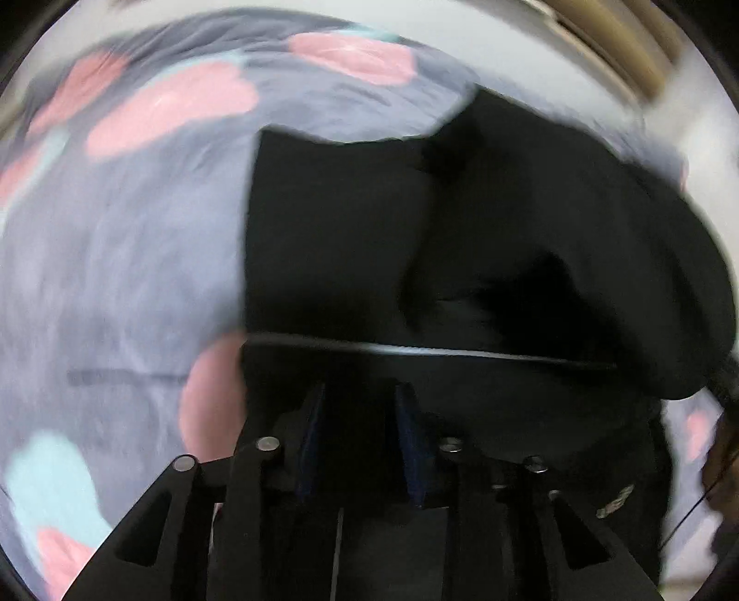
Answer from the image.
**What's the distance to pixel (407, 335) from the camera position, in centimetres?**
~14.6 cm.

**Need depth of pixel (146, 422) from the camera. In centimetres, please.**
~12.0 cm.

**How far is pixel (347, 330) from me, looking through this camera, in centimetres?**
~14.3 cm.

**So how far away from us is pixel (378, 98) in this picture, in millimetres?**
~281 mm.

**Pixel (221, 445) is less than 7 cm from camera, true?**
No.

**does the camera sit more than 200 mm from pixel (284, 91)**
Yes.

